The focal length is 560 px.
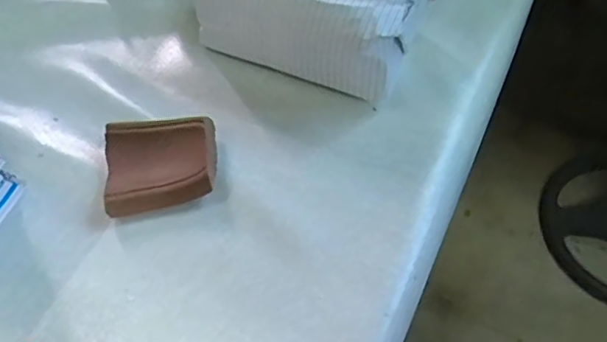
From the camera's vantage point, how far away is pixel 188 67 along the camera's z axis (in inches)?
21.06

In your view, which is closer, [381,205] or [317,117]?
[381,205]

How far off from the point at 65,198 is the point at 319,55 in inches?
9.55

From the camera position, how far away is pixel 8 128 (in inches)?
19.63

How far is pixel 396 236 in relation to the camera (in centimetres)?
43.3

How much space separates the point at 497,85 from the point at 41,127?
0.436 meters

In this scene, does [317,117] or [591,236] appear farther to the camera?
[591,236]

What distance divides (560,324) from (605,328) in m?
0.090

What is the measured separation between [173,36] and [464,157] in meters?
0.305

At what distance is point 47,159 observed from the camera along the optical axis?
48.3cm

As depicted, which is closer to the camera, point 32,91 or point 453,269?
point 32,91

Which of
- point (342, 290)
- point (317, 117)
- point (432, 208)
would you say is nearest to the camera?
point (342, 290)

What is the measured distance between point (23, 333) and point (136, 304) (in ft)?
0.271

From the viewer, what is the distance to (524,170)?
58.33 inches

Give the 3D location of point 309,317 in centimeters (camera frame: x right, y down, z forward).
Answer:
(0.4, 10.5, 40.1)

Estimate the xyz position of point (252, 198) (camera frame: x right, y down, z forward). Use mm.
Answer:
(-42, 23, 457)

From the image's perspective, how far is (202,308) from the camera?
1.331 feet

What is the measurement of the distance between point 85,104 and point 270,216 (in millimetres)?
208

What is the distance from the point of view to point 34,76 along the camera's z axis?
535 mm

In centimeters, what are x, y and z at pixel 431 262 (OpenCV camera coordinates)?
(9.9, 7.1, 43.5)

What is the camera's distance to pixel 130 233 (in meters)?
0.442

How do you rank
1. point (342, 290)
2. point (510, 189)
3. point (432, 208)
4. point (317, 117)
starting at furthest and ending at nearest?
point (510, 189) > point (317, 117) > point (432, 208) > point (342, 290)

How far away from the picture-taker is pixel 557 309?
1267 millimetres
